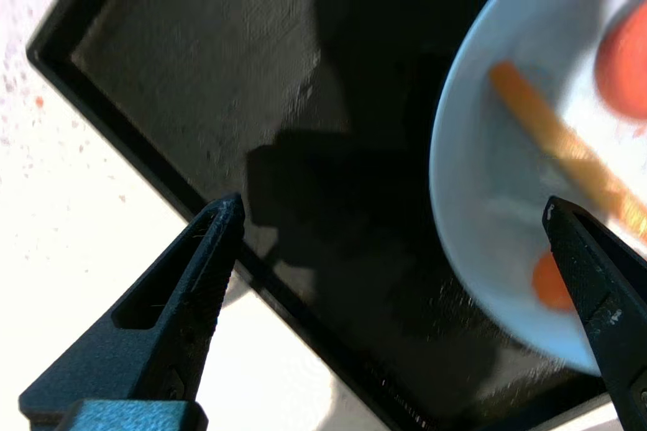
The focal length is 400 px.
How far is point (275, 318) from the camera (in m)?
0.186
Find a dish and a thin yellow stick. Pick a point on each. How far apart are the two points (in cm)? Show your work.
Dish: at (491, 187), depth ≈ 14.4 cm
Thin yellow stick: at (584, 168), depth ≈ 13.5 cm
Gap across the image ≈ 3.0 cm
Depth gap = 14.4 − 13.5 = 0.9 cm
Total distance = √(gap across the image² + depth gap²) = √(3.0² + 0.9²) = 3.1 cm
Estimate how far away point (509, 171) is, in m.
0.143
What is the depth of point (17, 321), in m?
0.212
